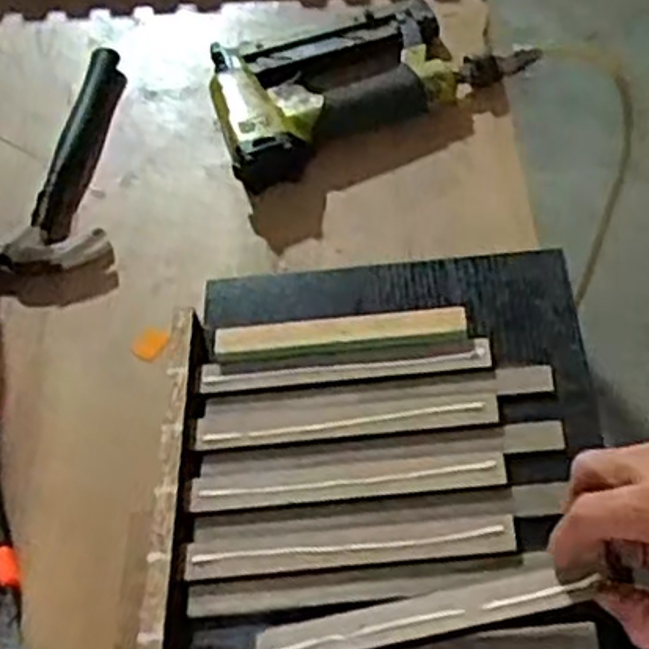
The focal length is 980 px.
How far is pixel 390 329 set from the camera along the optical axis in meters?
0.584

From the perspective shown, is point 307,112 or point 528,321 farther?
point 307,112

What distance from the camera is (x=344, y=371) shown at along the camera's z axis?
58.4 cm

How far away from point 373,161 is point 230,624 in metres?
0.334

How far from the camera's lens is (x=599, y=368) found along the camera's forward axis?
159.2 cm

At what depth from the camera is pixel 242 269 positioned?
0.664 meters

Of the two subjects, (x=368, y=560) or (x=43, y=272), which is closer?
(x=368, y=560)

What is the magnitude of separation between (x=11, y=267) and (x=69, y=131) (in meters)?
0.126

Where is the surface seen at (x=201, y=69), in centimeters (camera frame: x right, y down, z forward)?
(-9.8, -20.4, 77.6)

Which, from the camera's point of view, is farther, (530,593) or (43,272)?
(43,272)

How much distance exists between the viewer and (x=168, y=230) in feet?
2.278

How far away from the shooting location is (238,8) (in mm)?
810

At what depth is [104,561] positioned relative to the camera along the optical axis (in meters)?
0.558

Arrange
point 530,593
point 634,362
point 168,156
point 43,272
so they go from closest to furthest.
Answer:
point 530,593 < point 43,272 < point 168,156 < point 634,362

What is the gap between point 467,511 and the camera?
1.732 feet

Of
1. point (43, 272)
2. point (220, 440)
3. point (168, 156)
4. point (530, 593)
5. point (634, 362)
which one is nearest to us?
point (530, 593)

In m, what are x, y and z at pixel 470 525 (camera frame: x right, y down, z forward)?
(0.078, 0.104, 0.523)

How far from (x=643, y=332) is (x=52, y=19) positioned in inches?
45.48

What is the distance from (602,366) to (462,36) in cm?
96.5

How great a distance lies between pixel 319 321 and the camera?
0.593m

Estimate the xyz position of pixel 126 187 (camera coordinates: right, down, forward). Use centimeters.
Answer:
(-14.1, -10.0, 71.1)

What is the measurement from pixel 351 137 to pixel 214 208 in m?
0.110

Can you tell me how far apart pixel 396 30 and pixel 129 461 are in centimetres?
38.5
